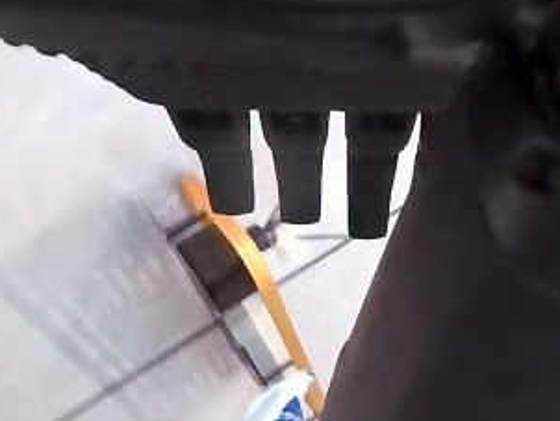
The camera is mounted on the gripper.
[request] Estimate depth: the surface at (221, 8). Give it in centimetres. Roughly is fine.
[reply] Close to 5 cm.
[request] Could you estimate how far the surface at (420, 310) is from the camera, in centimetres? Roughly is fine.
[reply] Close to 6 cm.
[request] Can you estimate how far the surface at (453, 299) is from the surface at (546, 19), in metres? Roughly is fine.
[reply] ~0.03 m
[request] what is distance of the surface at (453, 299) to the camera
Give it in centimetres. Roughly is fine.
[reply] 5 cm.
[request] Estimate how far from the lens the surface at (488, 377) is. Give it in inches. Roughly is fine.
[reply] The surface at (488, 377) sits about 2 in away.
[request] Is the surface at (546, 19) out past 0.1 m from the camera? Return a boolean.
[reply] false
